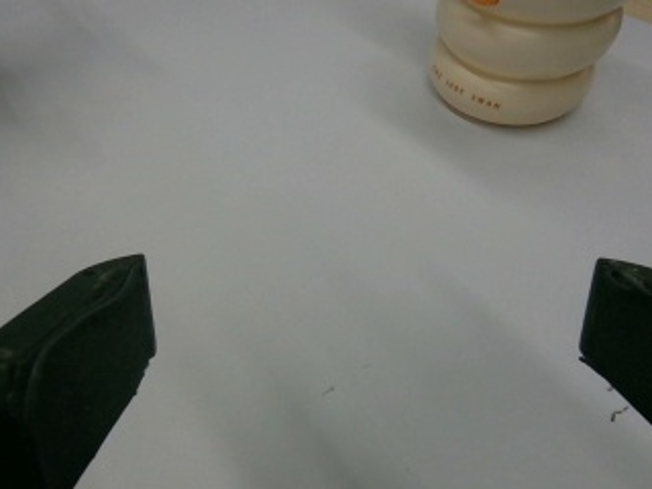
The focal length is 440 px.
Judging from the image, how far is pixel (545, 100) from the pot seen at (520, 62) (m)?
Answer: It comes to 0.032 m.
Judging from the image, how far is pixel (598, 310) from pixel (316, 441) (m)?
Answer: It comes to 0.123 m.
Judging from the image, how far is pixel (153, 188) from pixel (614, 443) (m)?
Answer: It comes to 0.252 m.
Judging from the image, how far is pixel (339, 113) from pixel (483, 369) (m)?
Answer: It comes to 0.183 m.
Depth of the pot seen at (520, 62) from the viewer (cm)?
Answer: Somewhere near 23.6 cm.
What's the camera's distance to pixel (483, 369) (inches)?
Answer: Estimated at 7.4 in.
